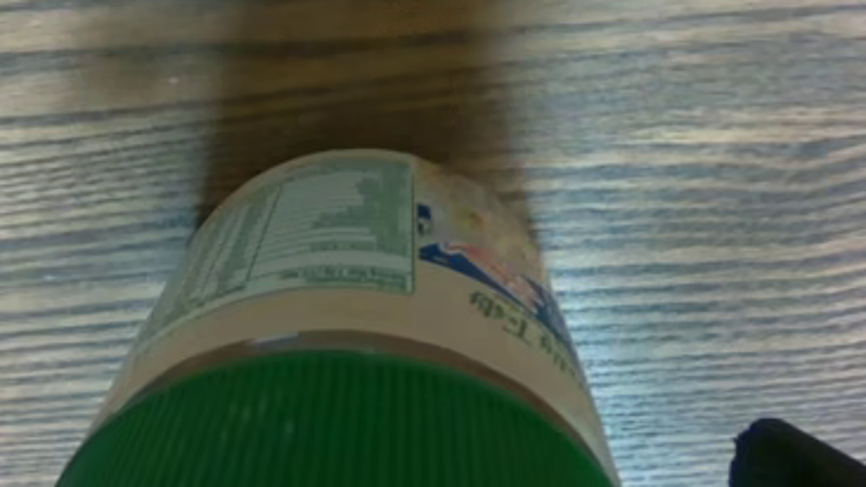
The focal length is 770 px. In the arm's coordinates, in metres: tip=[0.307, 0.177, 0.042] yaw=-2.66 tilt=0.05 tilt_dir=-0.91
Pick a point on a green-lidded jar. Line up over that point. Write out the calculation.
Green-lidded jar: pixel (344, 450)
Spot straight below the gripper: (370, 263)
Error right in the image ~ -0.001 m
Error up in the image ~ 0.022 m (measured parallel to the ground, though from here the point appears below the landing spot)
Image right, in the arm's axes = (cos(yaw), sin(yaw)) = (cos(-2.66), sin(-2.66)) = (-0.886, -0.463)
Image up, in the arm's axes = (-sin(yaw), cos(yaw)) = (0.463, -0.886)
Move = error right * image right + error up * image up = -0.001 * (-0.886, -0.463) + 0.022 * (0.463, -0.886) = (0.011, -0.019) m
Goal = tip + move = (0.307, 0.177) + (0.011, -0.019) = (0.318, 0.158) m
Length of the move = sqrt(0.011**2 + (-0.019)**2) = 0.022 m
Already lined up (within 0.02 m)? 0.022 >= 0.02, so no
